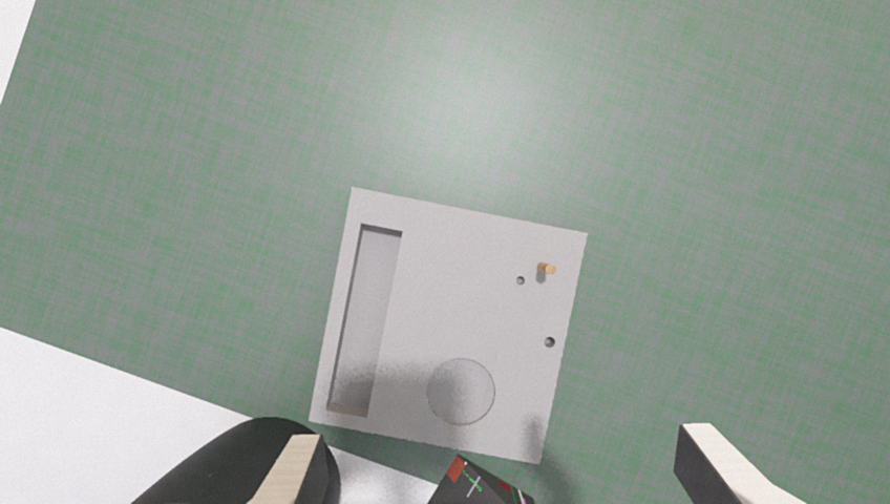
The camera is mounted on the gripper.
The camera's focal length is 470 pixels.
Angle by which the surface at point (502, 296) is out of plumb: 90°
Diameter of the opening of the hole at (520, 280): 0.5 cm
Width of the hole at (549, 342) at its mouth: 0.6 cm
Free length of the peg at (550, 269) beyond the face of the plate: 2.1 cm
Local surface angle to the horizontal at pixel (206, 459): 88°
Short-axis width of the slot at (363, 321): 2.3 cm
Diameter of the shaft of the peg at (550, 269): 0.5 cm
